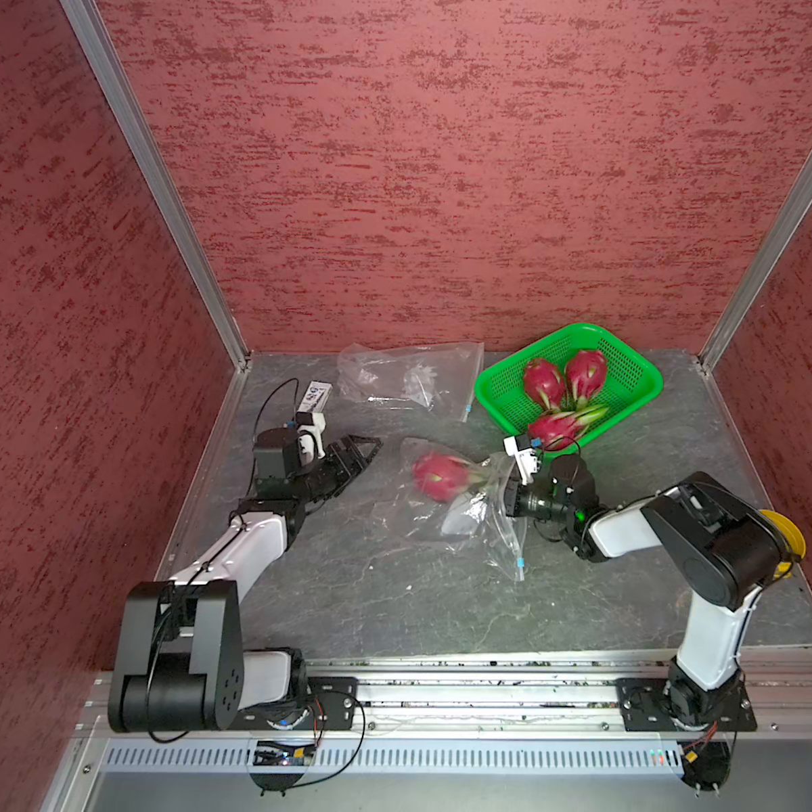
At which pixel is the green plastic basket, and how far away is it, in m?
(633, 379), 1.127 m
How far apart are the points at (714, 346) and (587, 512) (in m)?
0.697
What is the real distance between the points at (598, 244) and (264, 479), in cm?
78.5
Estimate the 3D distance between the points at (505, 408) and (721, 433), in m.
0.492
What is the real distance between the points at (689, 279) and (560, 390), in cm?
38.2
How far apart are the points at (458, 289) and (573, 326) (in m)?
0.290
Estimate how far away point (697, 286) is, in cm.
110.5
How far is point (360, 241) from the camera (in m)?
1.015
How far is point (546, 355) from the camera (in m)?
1.158
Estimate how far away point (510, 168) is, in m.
0.893
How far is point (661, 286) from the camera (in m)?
1.102
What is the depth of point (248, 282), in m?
1.103
